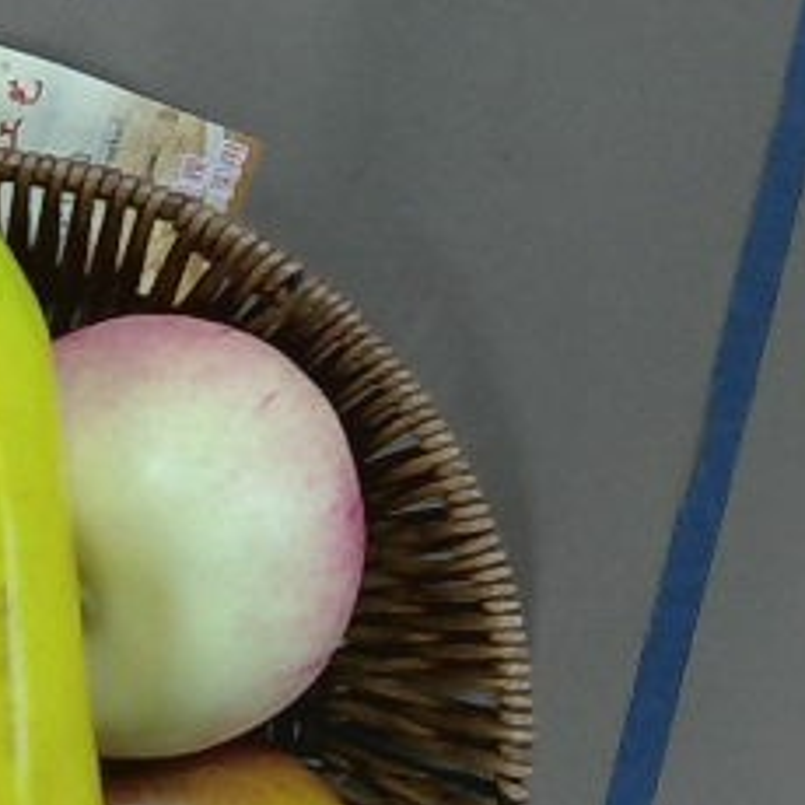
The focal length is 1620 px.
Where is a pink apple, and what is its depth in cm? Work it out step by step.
Position in the image: (211, 467)
Edge pixels: (198, 319), (241, 733)
Size in the image = √((241 − 198)² + (733 − 319)²) = 416 px
Physical size ≈ 7.6 cm
Distance from the camera = focal length × physical size / size in the image = 1620 × 7.6 / 416 = 29.6 cm
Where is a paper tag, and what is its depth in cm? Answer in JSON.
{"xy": [15, 99], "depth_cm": 36.0}
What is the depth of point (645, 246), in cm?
36.7
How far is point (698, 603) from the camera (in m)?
0.360
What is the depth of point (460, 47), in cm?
37.2
